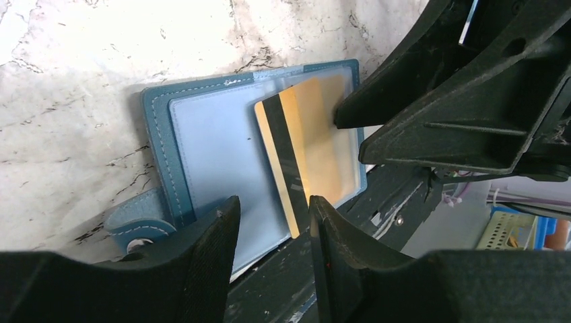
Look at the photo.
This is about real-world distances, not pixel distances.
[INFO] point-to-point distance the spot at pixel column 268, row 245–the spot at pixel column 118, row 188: 8.7 cm
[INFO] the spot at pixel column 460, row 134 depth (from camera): 15.4 cm
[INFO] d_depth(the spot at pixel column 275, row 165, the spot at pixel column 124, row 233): 4.7 cm
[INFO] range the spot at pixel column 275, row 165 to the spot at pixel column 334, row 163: 5.3 cm
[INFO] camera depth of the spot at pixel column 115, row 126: 11.2 cm
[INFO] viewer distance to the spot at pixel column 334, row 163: 19.8 cm
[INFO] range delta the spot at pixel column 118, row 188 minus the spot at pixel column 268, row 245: -5.4 cm
